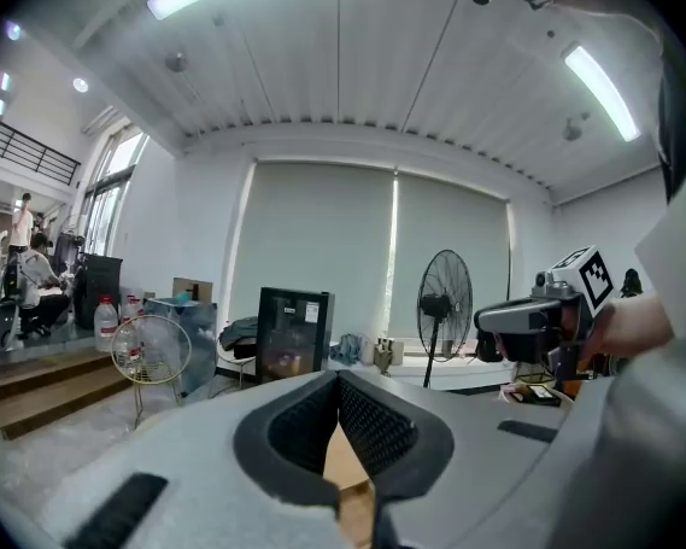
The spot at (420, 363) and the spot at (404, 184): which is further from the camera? the spot at (404, 184)
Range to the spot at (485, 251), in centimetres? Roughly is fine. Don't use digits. two hundred five centimetres
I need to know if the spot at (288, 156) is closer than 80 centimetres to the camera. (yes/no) no
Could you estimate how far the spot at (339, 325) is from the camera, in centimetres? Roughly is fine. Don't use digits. one hundred ninety-three centimetres
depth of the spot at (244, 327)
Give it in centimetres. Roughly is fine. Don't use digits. one hundred forty-five centimetres
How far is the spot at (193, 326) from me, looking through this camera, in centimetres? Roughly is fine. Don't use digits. one hundred twenty-seven centimetres
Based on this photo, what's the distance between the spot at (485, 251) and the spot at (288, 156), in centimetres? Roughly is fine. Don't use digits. two hundred seventy-seven centimetres
